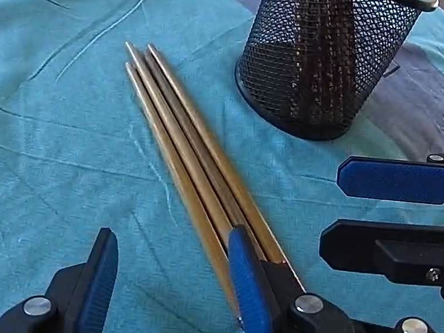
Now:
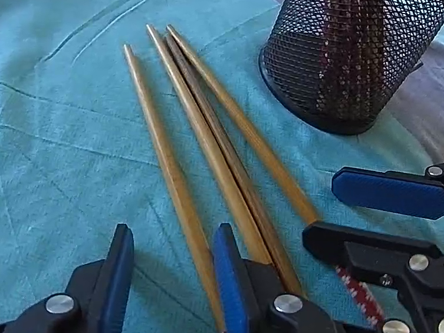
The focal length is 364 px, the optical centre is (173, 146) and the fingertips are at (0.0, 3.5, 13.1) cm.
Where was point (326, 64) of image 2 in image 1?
[298, 73]
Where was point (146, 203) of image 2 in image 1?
[128, 212]
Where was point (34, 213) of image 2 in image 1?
[23, 225]
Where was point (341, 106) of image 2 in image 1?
[314, 113]
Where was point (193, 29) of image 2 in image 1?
[170, 44]
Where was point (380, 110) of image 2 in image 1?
[354, 114]
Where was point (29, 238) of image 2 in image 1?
[19, 249]
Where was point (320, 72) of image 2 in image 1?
[292, 81]
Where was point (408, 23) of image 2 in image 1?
[378, 30]
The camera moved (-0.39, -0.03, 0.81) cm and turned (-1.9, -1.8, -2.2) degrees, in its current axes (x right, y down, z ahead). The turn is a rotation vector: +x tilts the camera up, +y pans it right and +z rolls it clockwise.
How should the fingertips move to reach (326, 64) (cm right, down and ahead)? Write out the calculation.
Same point in image 1: (298, 73)
Lens distortion: too large to triangulate
Depth ≈ 15.7 cm
Right of the camera ≈ 7.2 cm
Down from the camera ≈ -3.8 cm
Offset = (right, down, depth) - fingertips = (7.2, -3.8, 15.7) - (0.0, 3.5, 13.1) = (7.2, -7.3, 2.6) cm
If I closed now, would that point be between the fingertips? no
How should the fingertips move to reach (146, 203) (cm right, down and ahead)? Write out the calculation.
Same point in image 1: (128, 212)
Lens distortion: small
Without the rotation = (128, 212) rotated by (1.9, 1.8, 2.2) degrees = (138, 198)
Disparity in x = 138 - 146 = -8 px, too small to triangulate
Depth ≈ 13.7 cm
Right of the camera = (x - centre x) * depth / focal length = (146 - 173) * 13.7 / 364 = -1.0 cm
Down from the camera = (y - centre y) * depth / focal length = (203 - 146) * 13.7 / 364 = 2.1 cm
Offset = (right, down, depth) - fingertips = (-1.0, 2.1, 13.7) - (0.0, 3.5, 13.1) = (-1.0, -1.4, 0.6) cm
If I closed now, would that point be between the fingertips? maybe
